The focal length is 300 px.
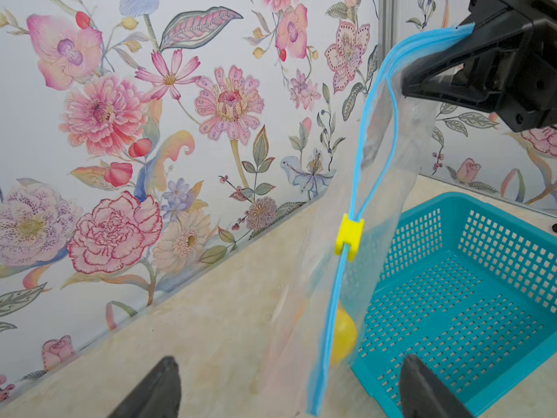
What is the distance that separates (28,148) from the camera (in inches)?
16.71

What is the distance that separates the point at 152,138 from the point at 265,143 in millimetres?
242

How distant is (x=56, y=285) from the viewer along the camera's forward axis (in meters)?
0.510

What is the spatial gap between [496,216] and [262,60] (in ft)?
1.643

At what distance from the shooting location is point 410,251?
0.547 m

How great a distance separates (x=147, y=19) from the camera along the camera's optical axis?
459 millimetres

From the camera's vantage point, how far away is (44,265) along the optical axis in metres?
0.489

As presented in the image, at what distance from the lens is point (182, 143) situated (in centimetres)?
55.8

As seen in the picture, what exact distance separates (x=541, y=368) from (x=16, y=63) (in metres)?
0.770

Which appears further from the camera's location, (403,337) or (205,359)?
(205,359)

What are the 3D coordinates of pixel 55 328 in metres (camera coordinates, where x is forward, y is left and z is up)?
(0.532, 0.372, -0.188)

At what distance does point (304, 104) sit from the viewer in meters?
0.714

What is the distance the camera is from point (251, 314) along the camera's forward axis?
547 mm

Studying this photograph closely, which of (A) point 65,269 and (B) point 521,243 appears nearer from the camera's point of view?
(B) point 521,243

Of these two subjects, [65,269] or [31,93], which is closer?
[31,93]

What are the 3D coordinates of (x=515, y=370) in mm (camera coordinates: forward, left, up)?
(302, -240, -153)
